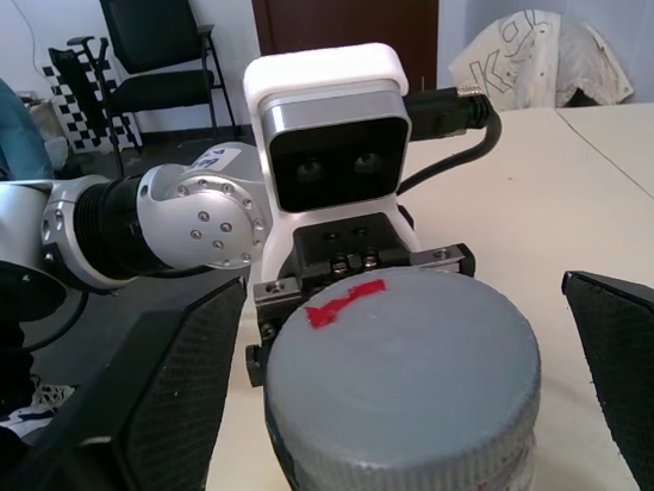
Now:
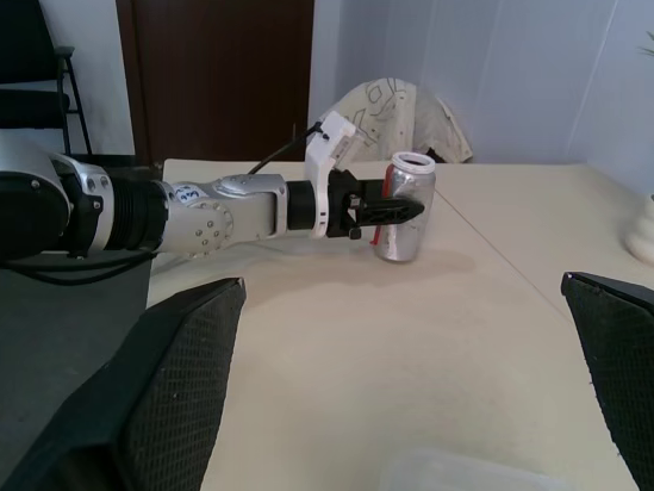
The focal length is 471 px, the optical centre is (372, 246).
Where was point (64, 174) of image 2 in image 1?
moved
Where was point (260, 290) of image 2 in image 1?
hidden
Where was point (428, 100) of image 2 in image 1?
[575, 31]
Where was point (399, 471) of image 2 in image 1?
out of view
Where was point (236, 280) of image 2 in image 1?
on the gripper
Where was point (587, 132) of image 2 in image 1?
out of view
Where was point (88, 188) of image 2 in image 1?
moved
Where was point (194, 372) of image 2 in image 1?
on the gripper
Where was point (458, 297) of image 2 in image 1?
hidden
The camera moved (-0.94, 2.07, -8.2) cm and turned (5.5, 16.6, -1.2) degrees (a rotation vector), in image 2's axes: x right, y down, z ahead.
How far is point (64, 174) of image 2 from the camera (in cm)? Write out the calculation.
In image 1: it moved, so can't triangulate
Depth ≈ 31.1 cm
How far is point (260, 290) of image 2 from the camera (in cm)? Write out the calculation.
In image 1: hidden, so can't triangulate
Depth ≈ 43.8 cm
